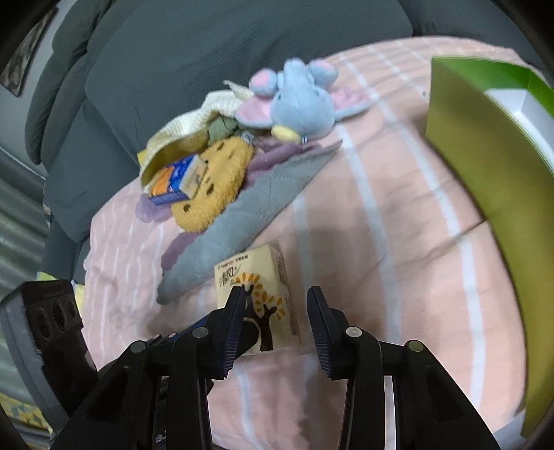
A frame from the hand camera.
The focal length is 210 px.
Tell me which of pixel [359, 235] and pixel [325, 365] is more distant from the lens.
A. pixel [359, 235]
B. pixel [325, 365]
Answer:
A
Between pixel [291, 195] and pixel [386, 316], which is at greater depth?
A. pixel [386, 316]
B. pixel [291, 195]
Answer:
B
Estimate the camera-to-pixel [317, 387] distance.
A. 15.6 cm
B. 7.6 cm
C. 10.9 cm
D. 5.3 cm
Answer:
C
